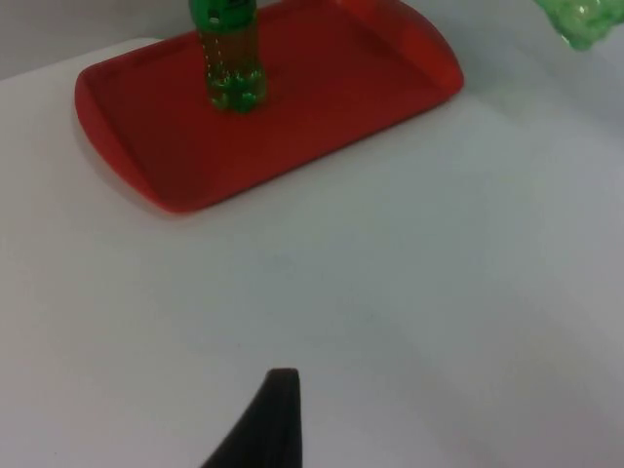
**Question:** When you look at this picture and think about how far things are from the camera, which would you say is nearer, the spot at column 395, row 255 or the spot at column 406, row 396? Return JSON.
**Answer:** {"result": "spot at column 406, row 396"}

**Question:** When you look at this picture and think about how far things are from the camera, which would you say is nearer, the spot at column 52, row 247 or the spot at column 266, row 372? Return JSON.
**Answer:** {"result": "spot at column 266, row 372"}

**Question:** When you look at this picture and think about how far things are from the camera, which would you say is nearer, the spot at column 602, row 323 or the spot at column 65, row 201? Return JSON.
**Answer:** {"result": "spot at column 602, row 323"}

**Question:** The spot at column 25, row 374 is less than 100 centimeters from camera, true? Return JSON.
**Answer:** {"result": true}

